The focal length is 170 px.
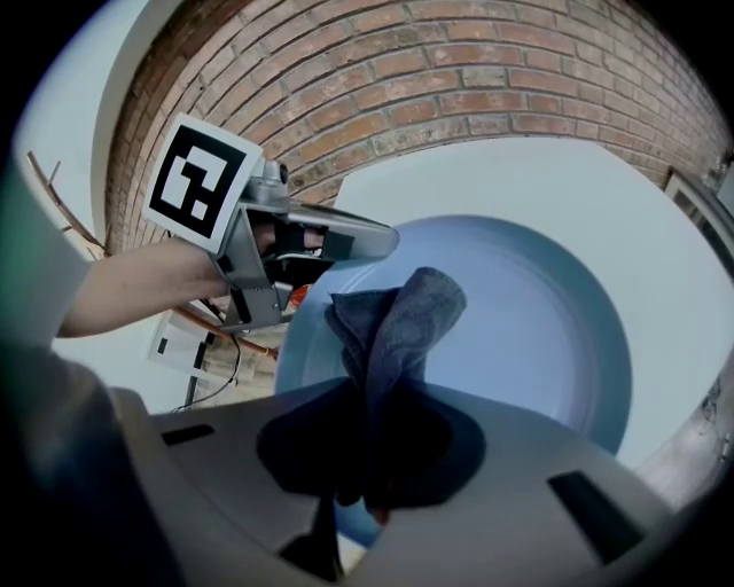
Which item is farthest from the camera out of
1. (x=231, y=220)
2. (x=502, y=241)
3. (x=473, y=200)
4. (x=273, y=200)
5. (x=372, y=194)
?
(x=372, y=194)

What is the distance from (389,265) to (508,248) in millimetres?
112

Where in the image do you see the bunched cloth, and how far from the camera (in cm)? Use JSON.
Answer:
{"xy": [396, 327], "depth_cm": 9.7}

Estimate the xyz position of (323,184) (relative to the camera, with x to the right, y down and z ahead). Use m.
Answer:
(-0.137, -0.313, 0.441)

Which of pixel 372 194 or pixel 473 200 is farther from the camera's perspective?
pixel 372 194

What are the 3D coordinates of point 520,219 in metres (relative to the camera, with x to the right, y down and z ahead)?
(0.193, -0.096, 0.176)

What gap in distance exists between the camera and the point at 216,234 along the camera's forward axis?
0.231ft

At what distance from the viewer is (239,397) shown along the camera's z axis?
108.8 cm

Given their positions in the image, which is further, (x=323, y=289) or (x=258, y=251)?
(x=323, y=289)

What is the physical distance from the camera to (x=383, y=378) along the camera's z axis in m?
0.087

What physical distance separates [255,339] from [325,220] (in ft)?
5.471

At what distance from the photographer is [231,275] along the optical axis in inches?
3.57

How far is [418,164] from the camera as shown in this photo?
1.067 feet

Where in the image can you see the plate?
[539, 333]

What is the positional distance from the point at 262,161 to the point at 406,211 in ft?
0.699

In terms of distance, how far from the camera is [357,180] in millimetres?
371

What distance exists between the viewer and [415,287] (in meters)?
0.106

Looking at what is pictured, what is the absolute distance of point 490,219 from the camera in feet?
0.418

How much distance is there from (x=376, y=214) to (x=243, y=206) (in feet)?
0.773
